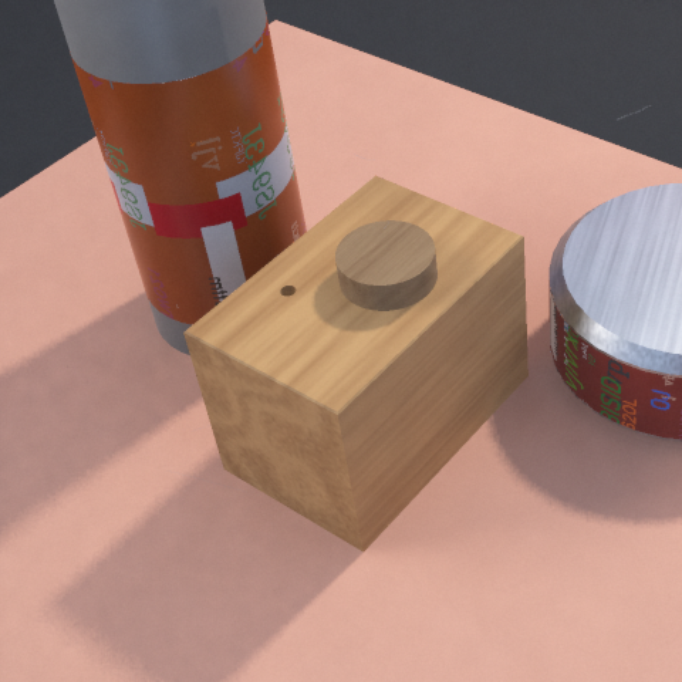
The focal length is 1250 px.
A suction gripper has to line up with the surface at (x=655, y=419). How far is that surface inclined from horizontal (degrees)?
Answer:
~90°
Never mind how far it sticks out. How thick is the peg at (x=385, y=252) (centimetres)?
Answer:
~2.7 centimeters
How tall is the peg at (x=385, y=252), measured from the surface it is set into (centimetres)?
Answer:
~0.9 centimeters
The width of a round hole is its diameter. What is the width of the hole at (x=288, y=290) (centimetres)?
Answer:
~0.4 centimeters
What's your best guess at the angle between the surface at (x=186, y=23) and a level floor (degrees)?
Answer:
~89°
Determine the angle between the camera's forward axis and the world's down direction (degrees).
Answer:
~47°
